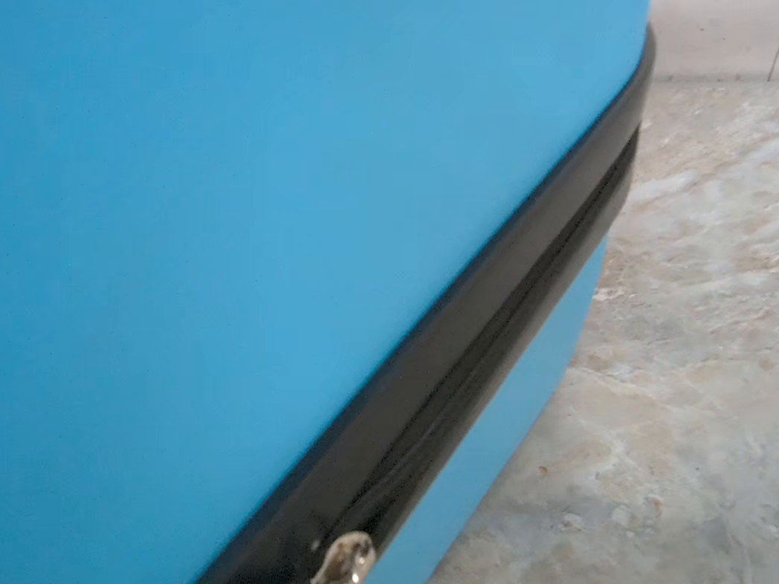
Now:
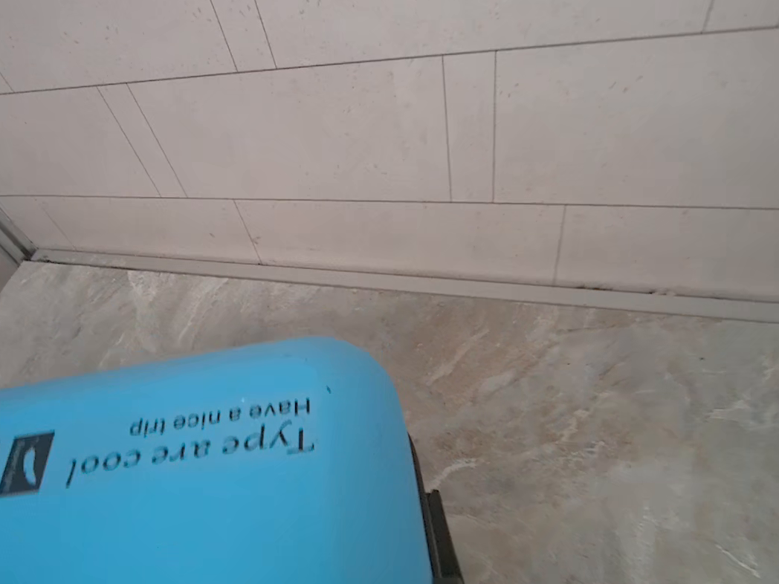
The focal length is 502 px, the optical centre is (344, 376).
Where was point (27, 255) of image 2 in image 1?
hidden
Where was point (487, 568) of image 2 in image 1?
[615, 451]
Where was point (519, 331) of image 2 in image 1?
[706, 122]
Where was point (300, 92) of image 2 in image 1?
out of view
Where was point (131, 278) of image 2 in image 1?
hidden
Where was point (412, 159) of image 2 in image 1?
out of view
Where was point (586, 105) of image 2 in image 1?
out of view
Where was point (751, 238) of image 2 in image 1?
out of view
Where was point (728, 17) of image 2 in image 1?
out of view
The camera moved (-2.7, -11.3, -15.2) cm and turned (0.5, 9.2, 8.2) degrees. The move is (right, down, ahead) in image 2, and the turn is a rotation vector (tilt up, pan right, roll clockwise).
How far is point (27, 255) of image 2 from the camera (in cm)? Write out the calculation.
In image 1: hidden, so can't triangulate
Depth ≈ 75.5 cm
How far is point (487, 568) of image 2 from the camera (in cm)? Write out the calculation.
In image 1: (615, 451)
Lens distortion: small, but non-square pixels can throw off triangulation
Depth ≈ 36.3 cm
